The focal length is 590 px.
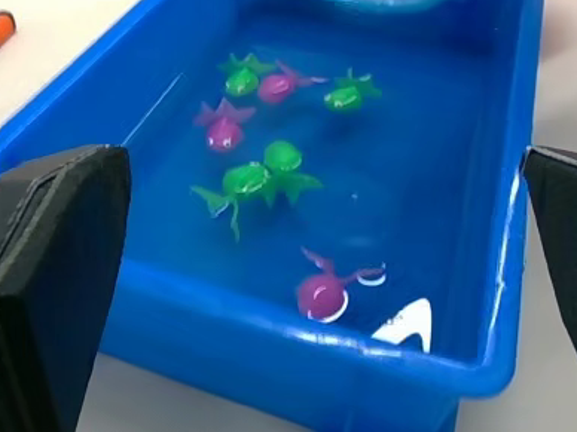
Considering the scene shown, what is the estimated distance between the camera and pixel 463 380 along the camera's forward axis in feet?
0.52

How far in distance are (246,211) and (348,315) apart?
0.239 ft

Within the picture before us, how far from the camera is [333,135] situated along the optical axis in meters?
0.32

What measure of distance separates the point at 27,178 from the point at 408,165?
0.818ft

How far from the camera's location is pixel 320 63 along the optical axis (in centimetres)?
36.6

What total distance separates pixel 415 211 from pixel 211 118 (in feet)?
0.41

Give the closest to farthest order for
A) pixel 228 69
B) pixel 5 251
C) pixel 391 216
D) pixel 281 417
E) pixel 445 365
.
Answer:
pixel 5 251 → pixel 445 365 → pixel 281 417 → pixel 391 216 → pixel 228 69

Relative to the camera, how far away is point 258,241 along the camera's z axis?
27.2 centimetres

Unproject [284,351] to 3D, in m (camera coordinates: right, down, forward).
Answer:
(-0.001, 0.038, 0.170)

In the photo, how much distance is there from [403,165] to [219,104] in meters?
0.11

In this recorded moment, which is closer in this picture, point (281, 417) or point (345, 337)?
point (345, 337)

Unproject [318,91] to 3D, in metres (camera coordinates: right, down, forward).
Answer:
(0.018, -0.075, 0.347)

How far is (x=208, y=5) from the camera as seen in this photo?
1.095ft

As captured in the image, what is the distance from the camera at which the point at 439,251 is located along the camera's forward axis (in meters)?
0.27

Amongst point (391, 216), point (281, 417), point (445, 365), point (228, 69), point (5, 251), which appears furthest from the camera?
point (228, 69)

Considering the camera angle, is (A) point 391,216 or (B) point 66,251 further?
(A) point 391,216

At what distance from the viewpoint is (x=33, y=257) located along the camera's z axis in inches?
2.43

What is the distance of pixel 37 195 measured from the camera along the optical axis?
0.07 metres

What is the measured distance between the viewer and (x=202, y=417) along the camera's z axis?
8.75 inches

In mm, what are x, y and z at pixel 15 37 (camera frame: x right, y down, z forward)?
(-198, -129, 416)

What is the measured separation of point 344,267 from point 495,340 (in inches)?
3.95

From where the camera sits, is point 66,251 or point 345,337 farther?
point 345,337

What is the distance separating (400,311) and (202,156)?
13.2 cm
